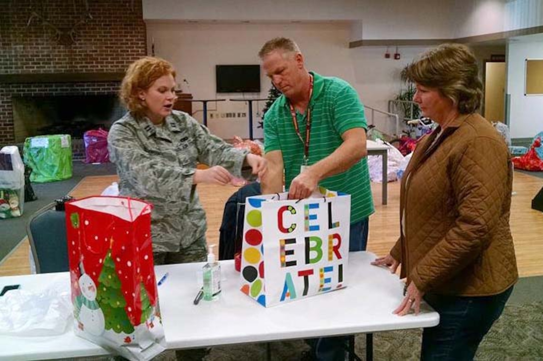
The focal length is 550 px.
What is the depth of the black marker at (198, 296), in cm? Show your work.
Edge pixels: (203, 287), (193, 304)
Actual span across the view ≈ 6.2 cm
Span in pixels = √((203 - 193)² + (304 - 287)²) = 20 px
Distance = focal length × actual span / span in pixels = 550 × 6.2 / 20 = 170.5 cm
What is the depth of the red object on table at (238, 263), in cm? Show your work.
Edge pixels: (238, 252), (238, 271)
Actual span across the view ≈ 7.1 cm
Span in pixels = 271 - 252 = 19 px
Distance = focal length × actual span / span in pixels = 550 × 7.1 / 19 = 205.5 cm
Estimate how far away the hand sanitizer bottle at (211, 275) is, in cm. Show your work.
Edge pixels: (211, 244), (212, 300)
Actual span across the view ≈ 17.7 cm
Span in pixels = √((212 - 211)² + (300 - 244)²) = 56 px
Distance = focal length × actual span / span in pixels = 550 × 17.7 / 56 = 173.8 cm
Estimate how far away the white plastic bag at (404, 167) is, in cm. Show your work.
Edge pixels: (411, 152), (397, 180)
Actual span across the view ≈ 41.9 cm
Span in pixels = √((411 - 397)² + (180 - 152)²) = 31 px
Distance = focal length × actual span / span in pixels = 550 × 41.9 / 31 = 743.4 cm
